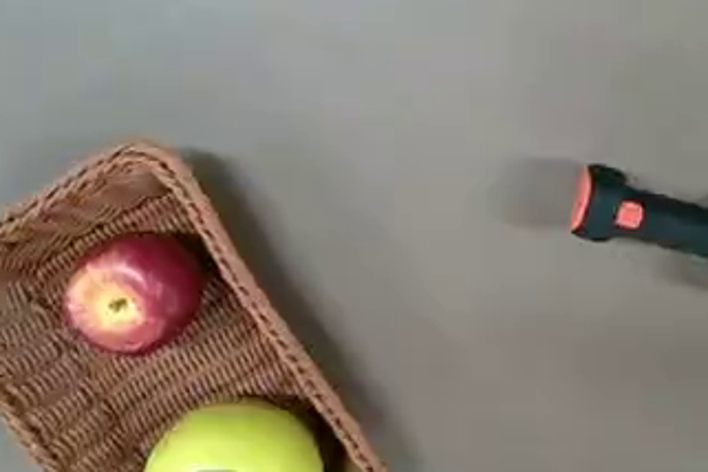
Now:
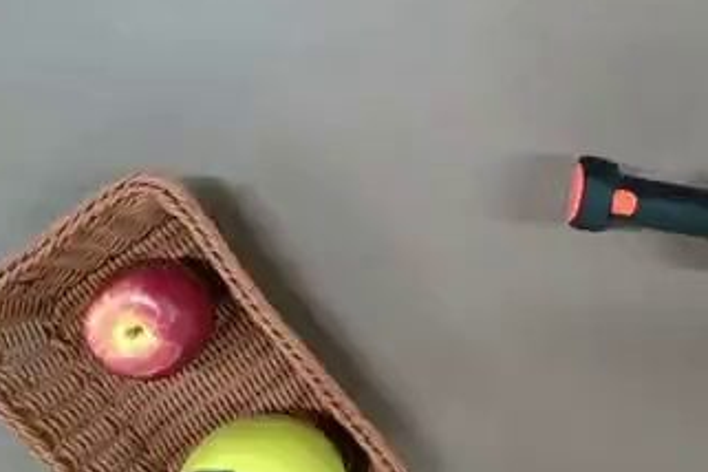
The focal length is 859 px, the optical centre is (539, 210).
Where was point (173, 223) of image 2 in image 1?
[167, 196]
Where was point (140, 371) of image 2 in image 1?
[119, 345]
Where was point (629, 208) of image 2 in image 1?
[635, 221]
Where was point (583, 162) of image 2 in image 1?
[591, 169]
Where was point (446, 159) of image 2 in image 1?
[451, 155]
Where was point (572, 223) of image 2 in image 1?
[575, 232]
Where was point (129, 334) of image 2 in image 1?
[112, 306]
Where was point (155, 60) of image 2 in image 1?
[163, 28]
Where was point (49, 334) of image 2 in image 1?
[30, 298]
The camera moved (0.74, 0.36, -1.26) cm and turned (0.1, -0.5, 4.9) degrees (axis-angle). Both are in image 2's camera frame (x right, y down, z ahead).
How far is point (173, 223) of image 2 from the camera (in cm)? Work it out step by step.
In image 1: (167, 196)
Lens distortion: small
Corrected for the turn = (167, 196) rotated by (-0.1, 0.5, -4.9) degrees = (176, 229)
Shift in y = 229 - 223 = 6 px, too small to triangulate
Depth ≈ 60.0 cm
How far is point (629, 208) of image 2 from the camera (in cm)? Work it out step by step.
In image 1: (635, 221)
Lens distortion: small
Corrected for the turn = (635, 221) rotated by (-0.1, 0.5, -4.9) degrees = (643, 214)
Shift in x = 643 - 629 = 14 px
Pixels from centre = 643 - 539 = 104 px
Depth = (focal length × move right - pixels from centre × move ahead) / shift = (859 × 0.74 - 104 × (-1.26)) / 14 = (635.66 - (-131.04)) / 14 = 766.7 / 14 = 54.8 cm
